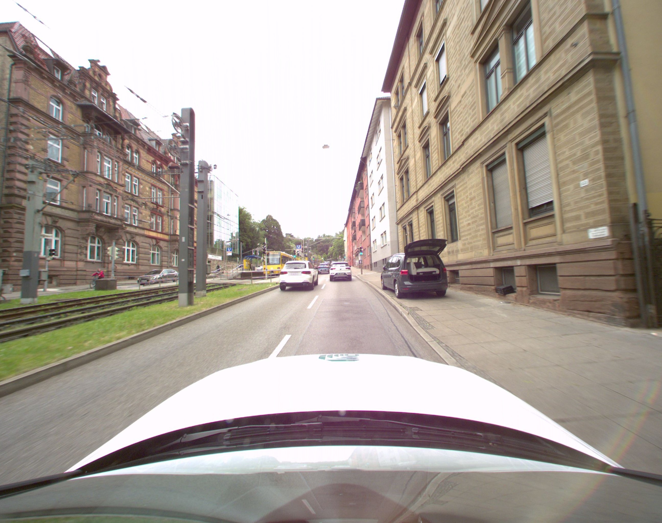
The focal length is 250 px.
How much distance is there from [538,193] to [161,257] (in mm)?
40280

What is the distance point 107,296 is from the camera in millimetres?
12978

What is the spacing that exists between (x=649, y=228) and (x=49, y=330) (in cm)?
1339

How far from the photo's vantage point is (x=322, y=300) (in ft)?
33.0

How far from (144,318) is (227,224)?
5334cm

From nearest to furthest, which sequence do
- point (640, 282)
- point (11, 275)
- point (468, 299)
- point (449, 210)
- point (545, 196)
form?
point (640, 282) < point (545, 196) < point (468, 299) < point (449, 210) < point (11, 275)

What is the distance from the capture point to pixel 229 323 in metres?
6.48

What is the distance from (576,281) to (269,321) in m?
7.10

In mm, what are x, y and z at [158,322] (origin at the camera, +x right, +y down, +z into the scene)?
(-4238, 1469, 5921)

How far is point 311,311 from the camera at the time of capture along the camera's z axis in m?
7.73

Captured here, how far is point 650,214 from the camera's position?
4739mm

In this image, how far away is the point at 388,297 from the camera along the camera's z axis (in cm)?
957

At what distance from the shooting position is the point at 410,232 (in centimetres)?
1666

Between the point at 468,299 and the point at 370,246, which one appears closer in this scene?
the point at 468,299

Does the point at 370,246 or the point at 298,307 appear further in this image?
the point at 370,246

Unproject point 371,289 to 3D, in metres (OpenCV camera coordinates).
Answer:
(1.96, 1.58, 13.50)

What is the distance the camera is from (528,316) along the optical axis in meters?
5.62

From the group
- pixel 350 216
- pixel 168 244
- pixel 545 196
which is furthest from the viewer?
pixel 350 216

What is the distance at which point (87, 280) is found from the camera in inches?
931

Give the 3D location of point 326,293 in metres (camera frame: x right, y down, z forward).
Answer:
(-0.44, 1.62, 11.98)

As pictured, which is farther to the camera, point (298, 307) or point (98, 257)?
point (98, 257)

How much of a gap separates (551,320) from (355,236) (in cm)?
4577

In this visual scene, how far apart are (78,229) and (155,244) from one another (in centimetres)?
1021
